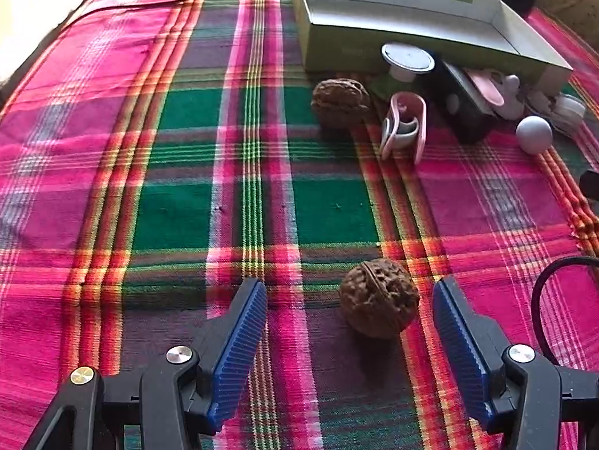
Q: After releasing the white ball, which way in the camera image should the wrist move to get to the pink clip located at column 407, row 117, left or right? Answer in JSON.
A: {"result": "left"}
Q: After a horizontal flip of the picture, would the walnut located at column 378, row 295 sit further to the left or right than the white ball? Answer in JSON.
A: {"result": "right"}
Q: Suppose someone insists the walnut is not closer to the camera than the white ball. Are they wrong or right? Answer in JSON.
A: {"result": "wrong"}
Q: In a depth image where larger numbers mean farther from the camera, which would have the smaller value, the walnut or the white ball? Answer in JSON.
A: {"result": "the walnut"}
